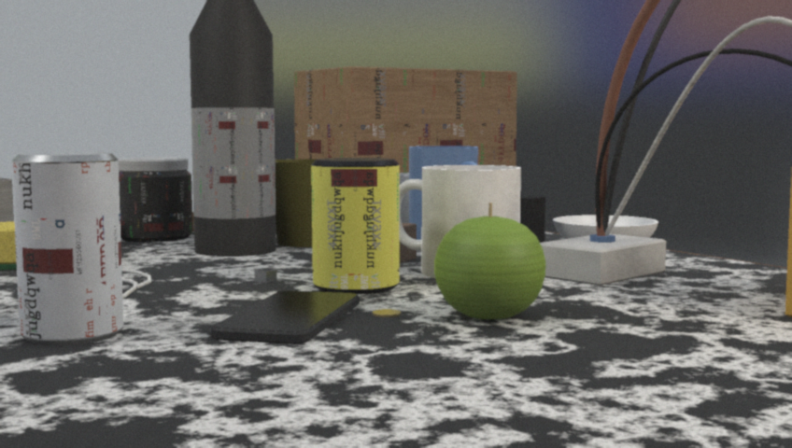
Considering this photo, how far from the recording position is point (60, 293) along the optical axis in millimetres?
606

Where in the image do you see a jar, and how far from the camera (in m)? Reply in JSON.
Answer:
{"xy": [155, 199], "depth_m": 1.106}

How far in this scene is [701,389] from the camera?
514mm

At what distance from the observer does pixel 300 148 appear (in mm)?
3422

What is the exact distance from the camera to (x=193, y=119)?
100.7 centimetres

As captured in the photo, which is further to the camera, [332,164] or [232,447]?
[332,164]

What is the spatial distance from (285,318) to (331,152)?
2.598 metres

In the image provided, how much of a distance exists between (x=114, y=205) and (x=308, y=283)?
0.249 meters

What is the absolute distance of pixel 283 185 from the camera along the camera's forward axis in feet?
3.482

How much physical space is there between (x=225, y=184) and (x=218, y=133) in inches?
2.11

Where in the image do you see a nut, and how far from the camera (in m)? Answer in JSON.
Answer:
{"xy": [265, 275], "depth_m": 0.843}

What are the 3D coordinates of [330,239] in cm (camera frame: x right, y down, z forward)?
(-5.4, 1.3, 78.5)

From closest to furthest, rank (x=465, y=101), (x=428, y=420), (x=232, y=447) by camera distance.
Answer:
(x=232, y=447), (x=428, y=420), (x=465, y=101)

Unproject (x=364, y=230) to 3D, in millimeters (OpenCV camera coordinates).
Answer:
(-26, 5, 780)

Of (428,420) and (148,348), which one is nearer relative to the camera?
(428,420)

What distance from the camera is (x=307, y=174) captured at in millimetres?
1054

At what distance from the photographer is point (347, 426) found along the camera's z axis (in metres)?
0.454

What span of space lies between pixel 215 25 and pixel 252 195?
17.9 centimetres

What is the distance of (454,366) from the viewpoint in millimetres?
562
